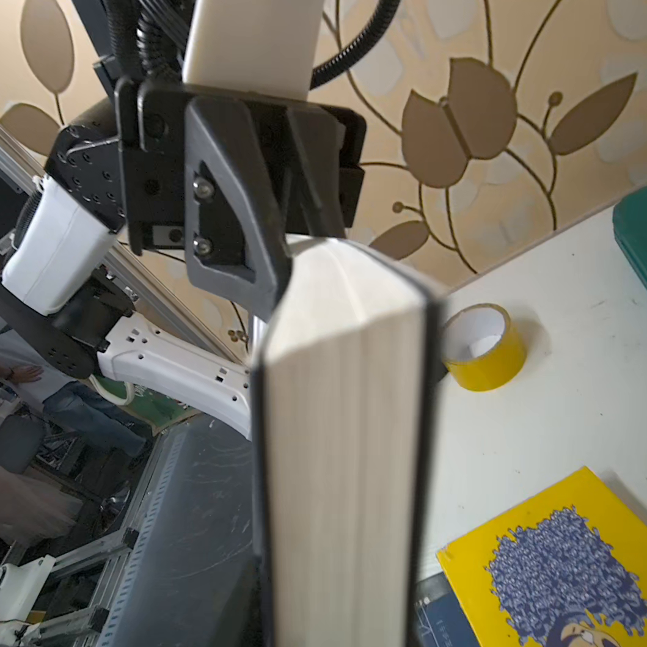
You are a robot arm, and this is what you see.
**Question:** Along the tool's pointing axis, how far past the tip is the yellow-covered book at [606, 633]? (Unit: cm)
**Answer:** roughly 10.1 cm

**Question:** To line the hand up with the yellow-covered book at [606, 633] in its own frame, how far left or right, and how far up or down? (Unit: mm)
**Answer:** 199 mm to the right, 191 mm down

